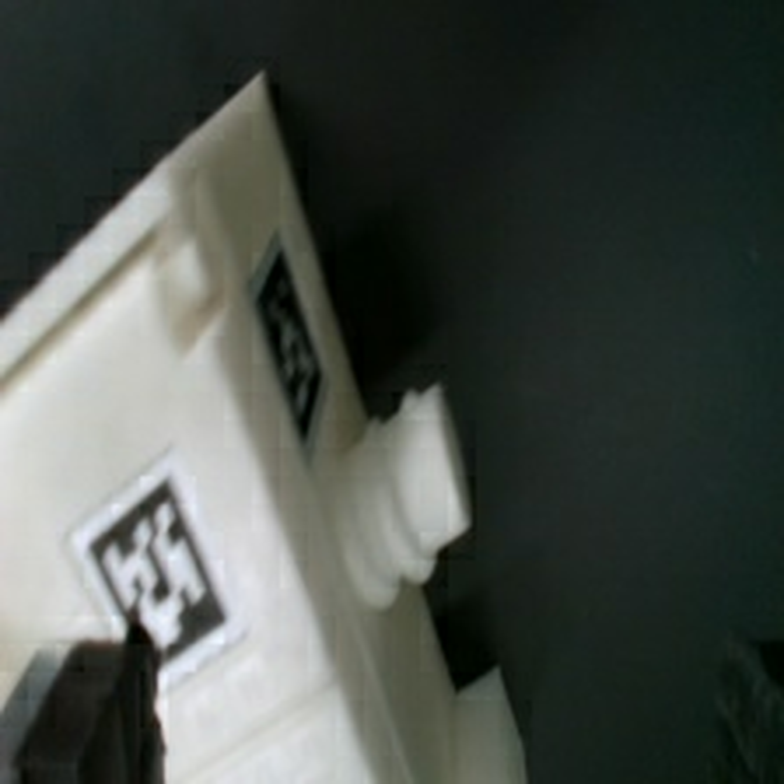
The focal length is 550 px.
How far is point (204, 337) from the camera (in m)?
0.093
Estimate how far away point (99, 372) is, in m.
0.094
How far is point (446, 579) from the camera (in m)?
0.171
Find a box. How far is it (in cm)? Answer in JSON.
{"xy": [176, 421], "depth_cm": 9.6}
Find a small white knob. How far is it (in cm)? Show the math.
Position in the image: (414, 491)
Edges: (339, 517), (463, 481)
Size in pixels = √((463 − 339)² + (517 − 481)²) = 129 px
Actual size ≈ 2.8 cm
Depth = focal length × actual size ÷ size in pixels = 550 × 2.8 ÷ 129 = 11.9 cm
